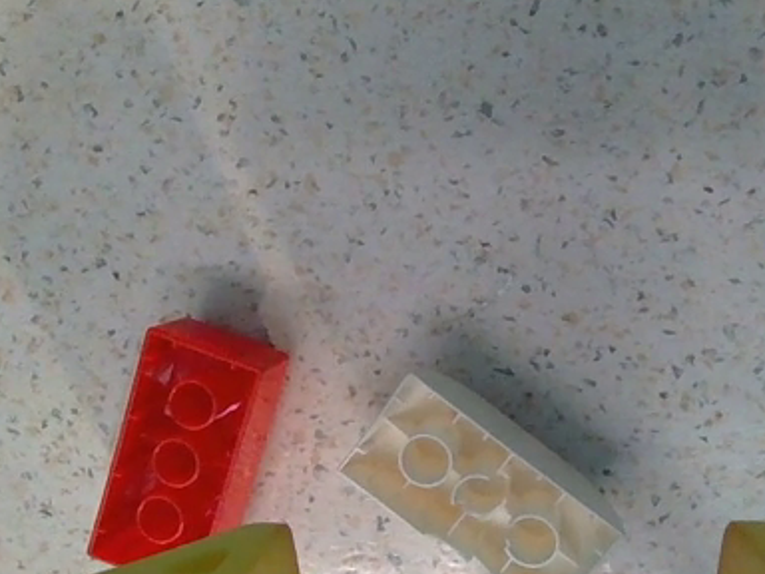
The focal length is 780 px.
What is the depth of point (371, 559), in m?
0.216
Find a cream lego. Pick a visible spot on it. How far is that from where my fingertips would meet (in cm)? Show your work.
Where the fingertips would meet: pixel (506, 562), depth ≈ 9.3 cm
Cream lego: pixel (483, 497), depth ≈ 18.7 cm
Forward = object depth - fingertip depth = 18.7 - 9.3 = 9.4 cm
Right of the fingertips ≈ -0.4 cm
Down from the fingertips ≈ 1.9 cm
Total distance = √(forward² + right² + down²) = √(9.4² + (-0.4)² + 1.9²) = 9.6 cm
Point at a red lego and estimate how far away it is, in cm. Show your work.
Pixel: (188, 439)
Opposite edges: (120, 432), (258, 470)
Span in pixels = √((258 - 120)² + (470 - 432)²) = 143 px
True span ≈ 3.6 cm
Distance from the camera = focal length × true span / span in pixels = 780 × 3.6 / 143 = 19.6 cm
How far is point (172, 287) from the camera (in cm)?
21.6
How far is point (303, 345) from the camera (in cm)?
21.3
